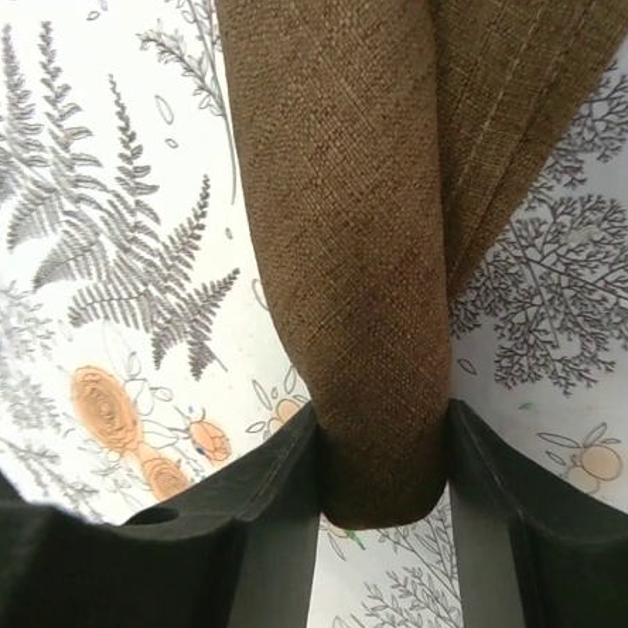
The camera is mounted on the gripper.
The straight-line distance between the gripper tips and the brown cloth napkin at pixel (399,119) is 7.6 cm.
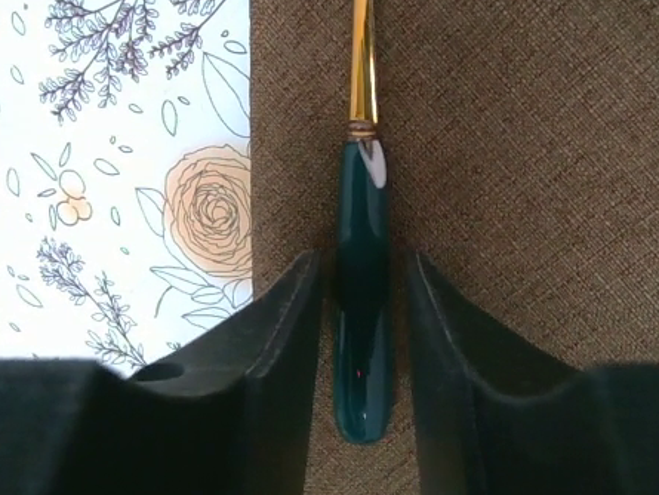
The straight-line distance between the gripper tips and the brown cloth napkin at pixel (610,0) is 8.4 cm.
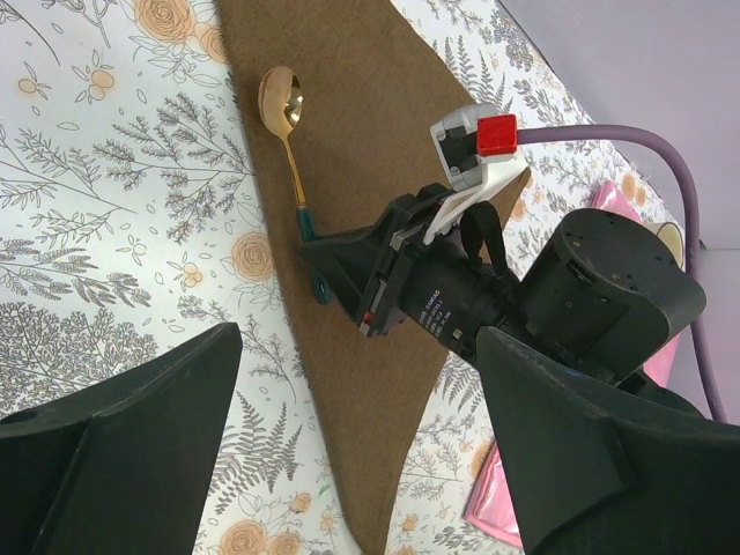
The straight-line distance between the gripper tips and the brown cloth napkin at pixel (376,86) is 32.7 cm.
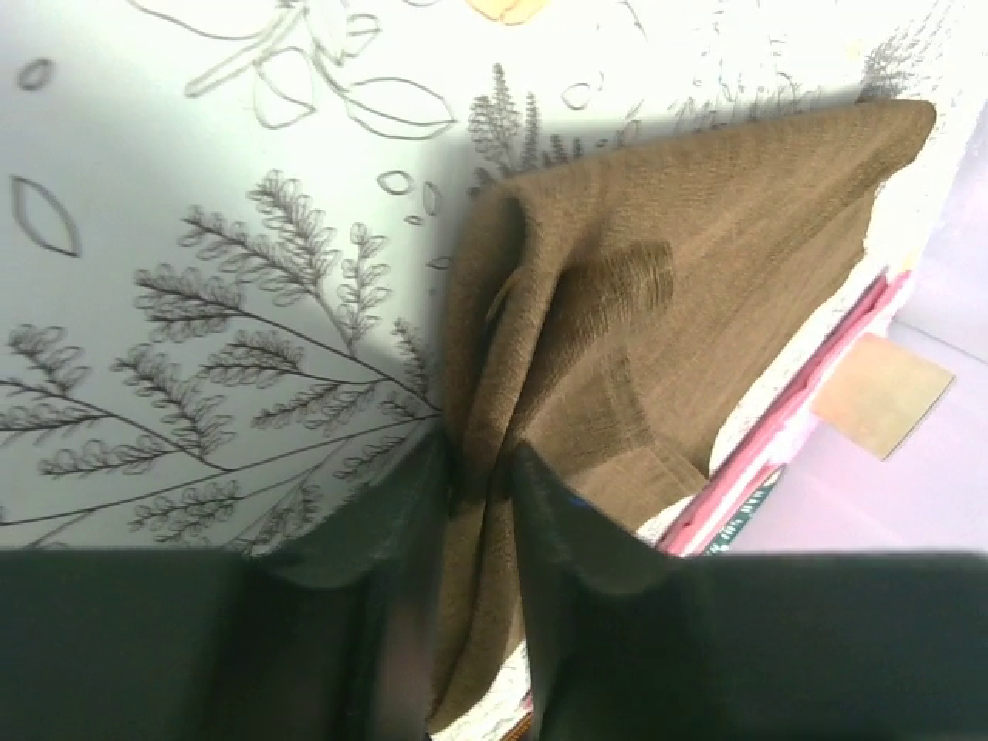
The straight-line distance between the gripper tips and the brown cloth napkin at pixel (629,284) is 5.3 cm.
